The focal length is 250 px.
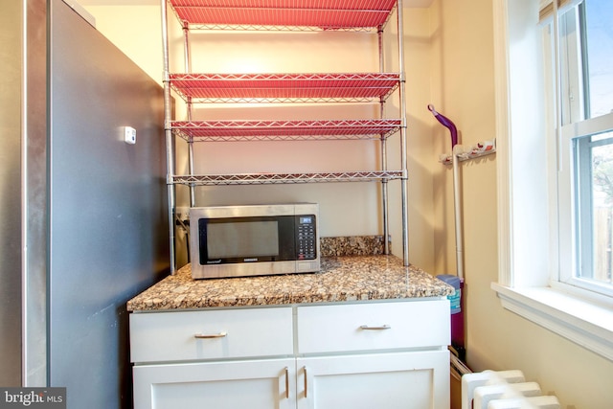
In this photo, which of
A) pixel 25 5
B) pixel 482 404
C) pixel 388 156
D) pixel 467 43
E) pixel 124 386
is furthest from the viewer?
pixel 388 156

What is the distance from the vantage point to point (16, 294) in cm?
63

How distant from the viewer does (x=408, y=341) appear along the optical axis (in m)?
0.91

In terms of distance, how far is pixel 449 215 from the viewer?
135cm

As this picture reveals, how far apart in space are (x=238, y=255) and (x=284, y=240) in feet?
0.68

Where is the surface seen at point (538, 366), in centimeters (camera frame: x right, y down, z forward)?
(78, 54, 85)

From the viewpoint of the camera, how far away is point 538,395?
2.58ft

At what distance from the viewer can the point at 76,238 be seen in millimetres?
731

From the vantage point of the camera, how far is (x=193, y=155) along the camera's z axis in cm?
142

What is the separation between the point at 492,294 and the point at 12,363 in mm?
1559

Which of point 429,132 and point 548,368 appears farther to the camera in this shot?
point 429,132

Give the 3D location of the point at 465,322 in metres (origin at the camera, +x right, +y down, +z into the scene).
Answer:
(0.77, 0.57, 1.23)

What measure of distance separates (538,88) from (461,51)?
0.45m

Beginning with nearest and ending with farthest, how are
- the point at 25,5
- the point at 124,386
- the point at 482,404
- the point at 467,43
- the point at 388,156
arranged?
the point at 25,5 → the point at 482,404 → the point at 124,386 → the point at 467,43 → the point at 388,156

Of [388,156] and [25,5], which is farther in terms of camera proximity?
[388,156]

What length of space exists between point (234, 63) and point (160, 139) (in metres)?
0.60

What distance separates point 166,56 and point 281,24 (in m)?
0.60

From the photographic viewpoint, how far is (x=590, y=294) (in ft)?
2.59

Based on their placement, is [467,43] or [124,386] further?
[467,43]

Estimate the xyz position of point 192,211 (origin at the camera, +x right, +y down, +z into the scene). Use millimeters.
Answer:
(-470, 28, 1050)

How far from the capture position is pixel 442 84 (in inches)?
54.2

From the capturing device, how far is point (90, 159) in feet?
2.58

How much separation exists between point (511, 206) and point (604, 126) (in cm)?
32
